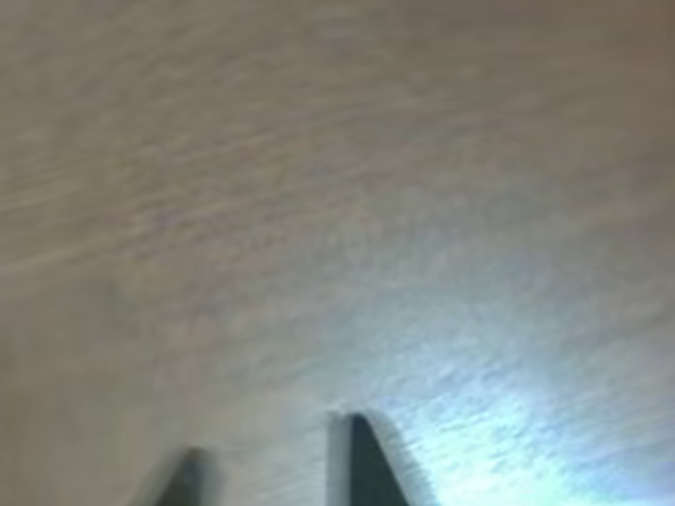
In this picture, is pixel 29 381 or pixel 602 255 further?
pixel 602 255

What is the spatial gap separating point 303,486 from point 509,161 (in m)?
0.150

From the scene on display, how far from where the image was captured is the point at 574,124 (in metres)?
0.275

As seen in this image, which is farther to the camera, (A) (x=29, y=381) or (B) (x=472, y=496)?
(B) (x=472, y=496)

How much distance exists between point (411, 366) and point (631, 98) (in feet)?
0.453

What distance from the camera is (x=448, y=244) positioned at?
0.872 ft

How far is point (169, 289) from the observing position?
0.777 ft

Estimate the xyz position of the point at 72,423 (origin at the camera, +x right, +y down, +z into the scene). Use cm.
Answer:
(-9.7, 6.3, 23.2)

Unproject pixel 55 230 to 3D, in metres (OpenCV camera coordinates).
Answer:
(-0.100, -0.008, 0.223)

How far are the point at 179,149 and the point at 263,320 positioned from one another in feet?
0.232

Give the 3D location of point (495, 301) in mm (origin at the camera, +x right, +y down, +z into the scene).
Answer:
(61, 19, 274)

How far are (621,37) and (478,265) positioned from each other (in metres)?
0.106

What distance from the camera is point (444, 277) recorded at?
267 mm

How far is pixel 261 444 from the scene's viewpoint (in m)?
0.253

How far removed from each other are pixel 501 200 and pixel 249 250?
0.101 meters

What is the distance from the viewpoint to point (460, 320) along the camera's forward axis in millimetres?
271

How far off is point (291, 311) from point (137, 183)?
75 millimetres

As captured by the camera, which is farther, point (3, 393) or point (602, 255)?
point (602, 255)

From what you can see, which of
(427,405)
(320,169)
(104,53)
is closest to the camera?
(104,53)

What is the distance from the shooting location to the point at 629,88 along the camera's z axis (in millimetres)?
280

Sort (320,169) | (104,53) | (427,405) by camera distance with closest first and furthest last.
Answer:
(104,53)
(320,169)
(427,405)

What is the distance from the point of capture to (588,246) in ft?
0.928

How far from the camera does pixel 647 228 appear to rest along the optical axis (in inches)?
11.40
